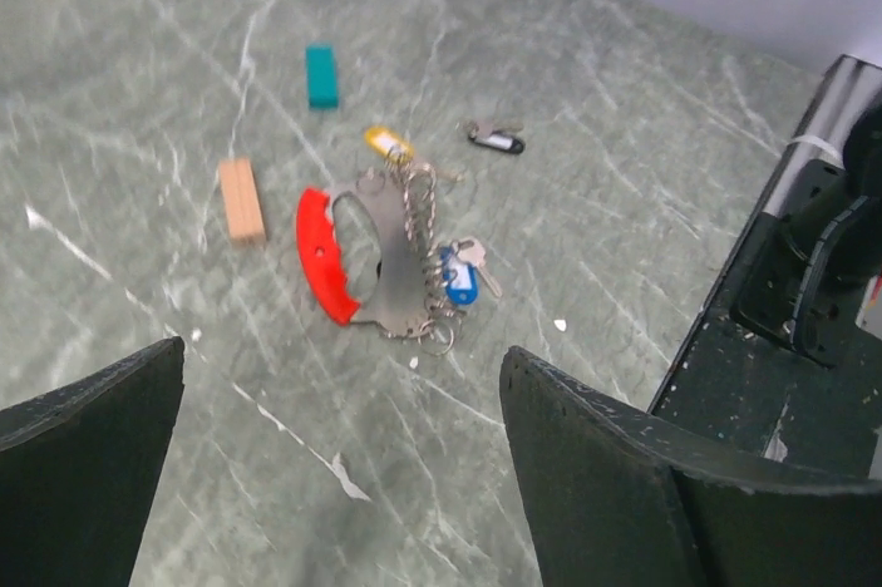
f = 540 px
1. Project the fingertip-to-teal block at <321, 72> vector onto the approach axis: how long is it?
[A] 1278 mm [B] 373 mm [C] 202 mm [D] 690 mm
B
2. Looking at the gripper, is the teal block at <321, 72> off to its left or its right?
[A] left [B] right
A
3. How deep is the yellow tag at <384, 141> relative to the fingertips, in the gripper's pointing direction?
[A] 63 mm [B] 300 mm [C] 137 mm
B
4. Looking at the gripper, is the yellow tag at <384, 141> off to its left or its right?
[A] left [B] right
B
